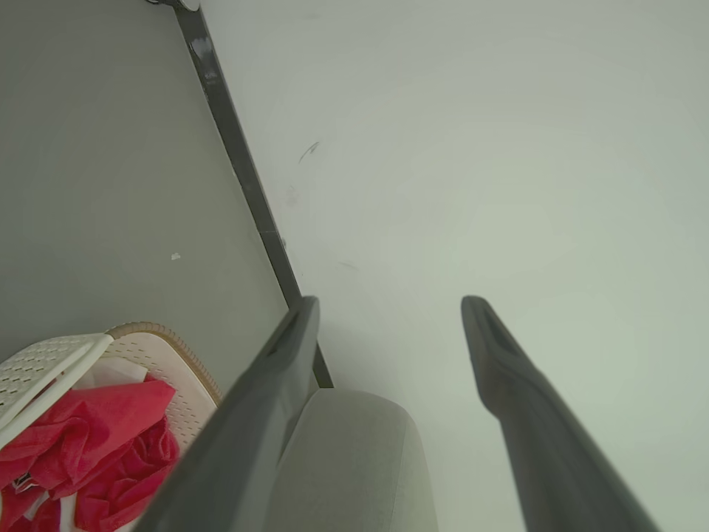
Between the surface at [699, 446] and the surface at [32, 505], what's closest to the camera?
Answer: The surface at [32, 505].
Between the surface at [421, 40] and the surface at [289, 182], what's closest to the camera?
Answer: The surface at [421, 40].
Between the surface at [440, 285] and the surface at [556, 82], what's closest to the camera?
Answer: The surface at [556, 82].
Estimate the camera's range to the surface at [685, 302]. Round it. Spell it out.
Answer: Twenty-five inches.
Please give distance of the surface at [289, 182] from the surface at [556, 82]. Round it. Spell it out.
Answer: Twenty inches.
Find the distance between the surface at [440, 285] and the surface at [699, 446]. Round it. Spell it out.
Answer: Thirty-two inches.
